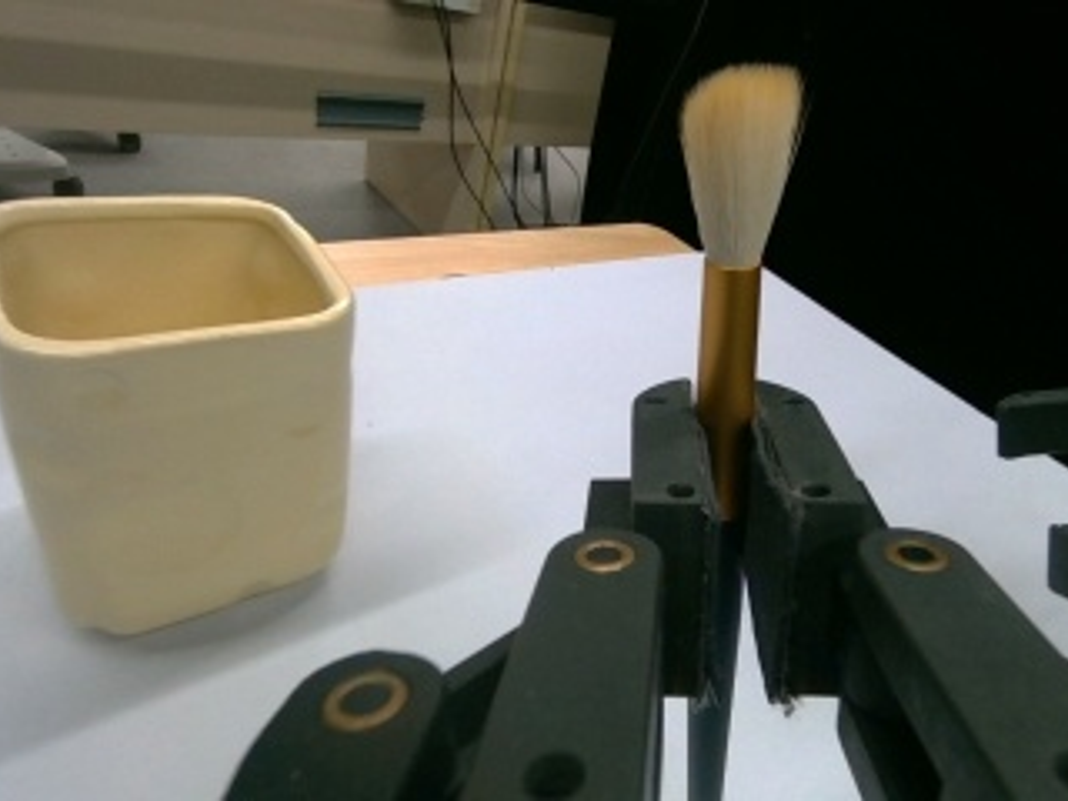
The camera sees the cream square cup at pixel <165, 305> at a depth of 24 centimeters.
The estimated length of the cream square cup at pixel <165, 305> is 13 centimeters.
